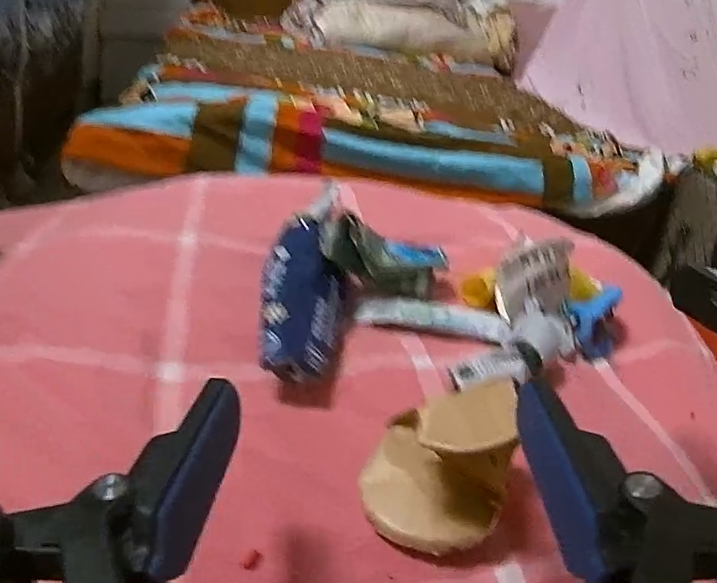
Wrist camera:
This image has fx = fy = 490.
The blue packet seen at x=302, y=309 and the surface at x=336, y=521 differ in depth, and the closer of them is the surface at x=336, y=521.
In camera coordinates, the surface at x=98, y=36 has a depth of 1707 millimetres.
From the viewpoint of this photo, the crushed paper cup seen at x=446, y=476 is 151 millimetres away.
